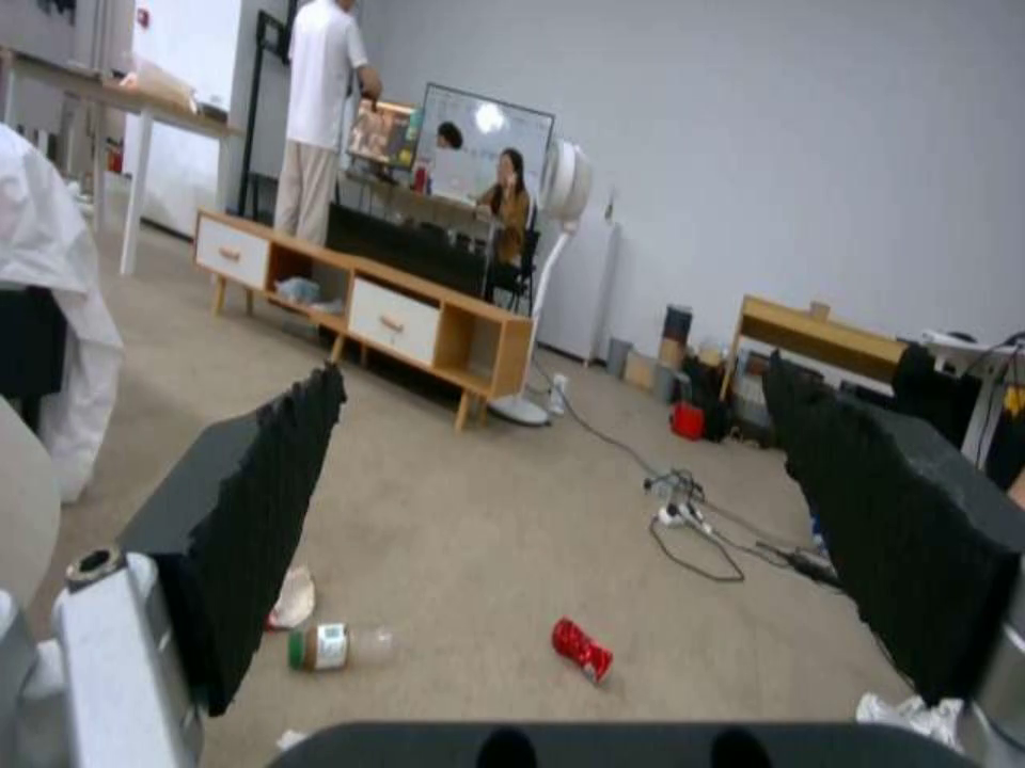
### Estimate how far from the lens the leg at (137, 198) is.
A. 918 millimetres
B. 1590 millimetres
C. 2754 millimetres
C

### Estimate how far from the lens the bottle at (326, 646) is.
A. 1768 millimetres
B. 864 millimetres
B

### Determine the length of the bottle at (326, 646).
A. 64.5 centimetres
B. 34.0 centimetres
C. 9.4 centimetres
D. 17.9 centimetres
D

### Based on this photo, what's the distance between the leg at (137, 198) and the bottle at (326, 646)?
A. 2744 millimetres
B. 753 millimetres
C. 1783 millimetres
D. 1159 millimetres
A

